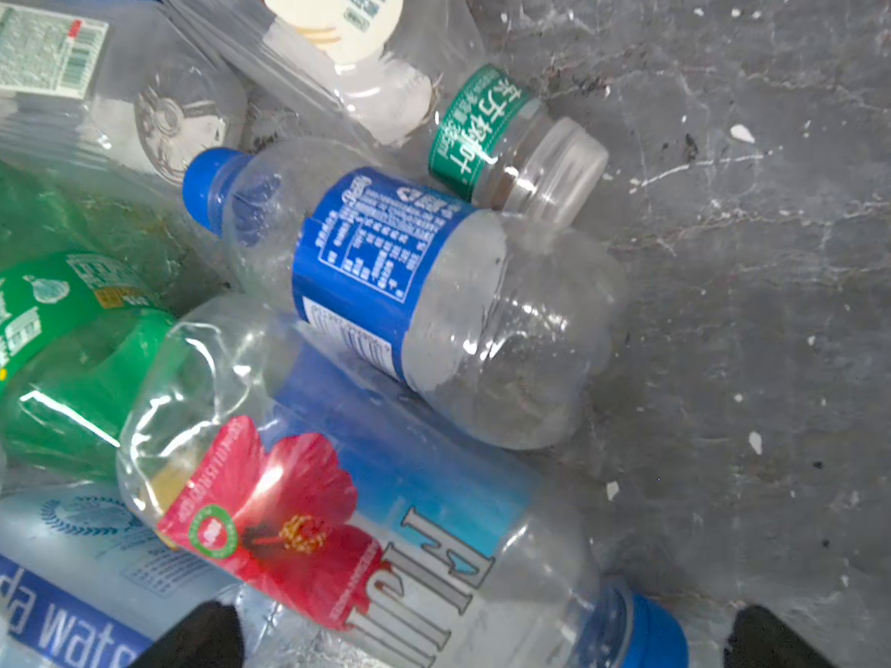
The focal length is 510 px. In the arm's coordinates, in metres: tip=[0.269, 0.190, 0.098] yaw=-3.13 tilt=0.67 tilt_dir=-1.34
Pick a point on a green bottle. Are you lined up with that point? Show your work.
Green bottle: pixel (47, 321)
Going straight down, the gripper lands at: (498, 582)
Error right in the image ≈ -0.137 m
Error up in the image ≈ 0.065 m
Image right, in the arm's axes = (cos(yaw), sin(yaw)) = (cos(-3.13), sin(-3.13)) = (-1.000, -0.012)
Image up, in the arm's axes = (-sin(yaw), cos(yaw)) = (0.012, -1.000)
Move = error right · image right + error up · image up = -0.137 · (-1.000, -0.012) + 0.065 · (0.012, -1.000) = (0.138, -0.063) m
New position = tip + move = (0.269, 0.190) + (0.138, -0.063) = (0.407, 0.127) m
Length of the move = √(0.138² + (-0.063)²) = 0.152 m
Lined up (within 0.02 m)? 0.152 ≥ 0.02, so no
